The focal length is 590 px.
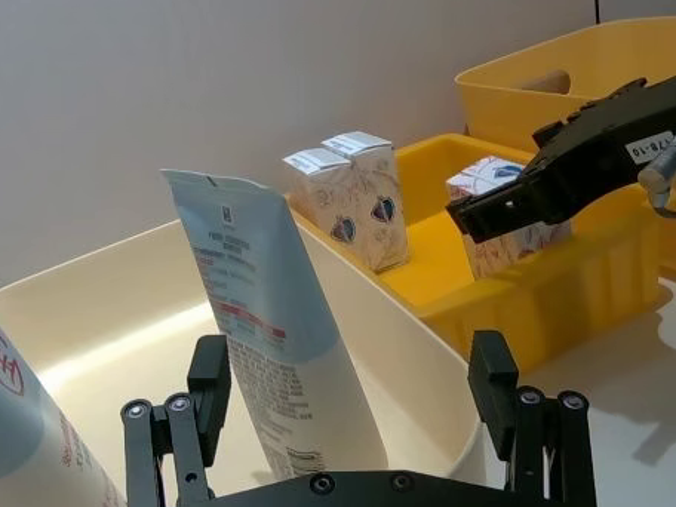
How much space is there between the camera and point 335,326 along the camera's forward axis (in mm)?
206

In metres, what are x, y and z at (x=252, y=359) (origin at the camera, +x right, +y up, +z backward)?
(-0.031, -0.039, -0.215)

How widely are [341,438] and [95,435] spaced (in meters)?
0.229

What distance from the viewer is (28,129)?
0.404 m

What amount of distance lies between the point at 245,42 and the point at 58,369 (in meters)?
0.291

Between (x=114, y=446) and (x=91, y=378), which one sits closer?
(x=114, y=446)

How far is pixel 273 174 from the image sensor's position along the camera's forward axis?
1.601 feet

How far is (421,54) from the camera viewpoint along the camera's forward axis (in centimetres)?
50.5

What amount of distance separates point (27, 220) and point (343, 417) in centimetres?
32.3

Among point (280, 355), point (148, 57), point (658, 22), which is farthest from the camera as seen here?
point (658, 22)

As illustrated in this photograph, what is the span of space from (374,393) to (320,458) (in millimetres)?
122

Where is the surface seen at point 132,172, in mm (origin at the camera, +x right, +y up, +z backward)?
(-157, 62, -443)

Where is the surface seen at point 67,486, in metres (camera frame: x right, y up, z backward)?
(-0.095, -0.082, -0.204)

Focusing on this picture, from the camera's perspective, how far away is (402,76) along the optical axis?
0.504m

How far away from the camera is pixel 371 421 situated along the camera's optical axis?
0.752 feet

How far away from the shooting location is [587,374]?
12.48 inches

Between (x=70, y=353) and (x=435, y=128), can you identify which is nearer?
(x=70, y=353)

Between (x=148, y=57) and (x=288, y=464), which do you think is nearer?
(x=288, y=464)

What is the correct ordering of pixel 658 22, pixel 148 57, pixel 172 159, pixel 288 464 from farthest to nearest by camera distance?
pixel 658 22, pixel 172 159, pixel 148 57, pixel 288 464

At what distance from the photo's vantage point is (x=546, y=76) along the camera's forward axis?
0.555m

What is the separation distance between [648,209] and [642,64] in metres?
0.307

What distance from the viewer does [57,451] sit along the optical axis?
0.667ft

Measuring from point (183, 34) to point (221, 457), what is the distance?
0.296 meters
